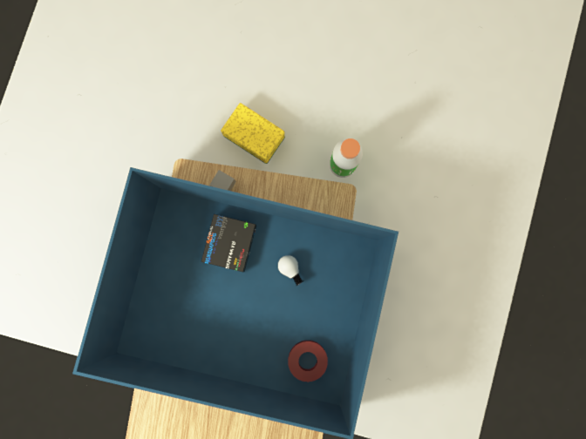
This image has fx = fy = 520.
Measured in 3D, the distance from the bottle located at 345,158 to the bulb located at 289,268 is 21.0cm.
By my estimate, the spot at 152,304 is 91.3cm from the camera.
The spot at 285,355 sits 90.5cm from the camera.
The estimated depth of the cube located at 222,181 from the camera is 90.5cm.
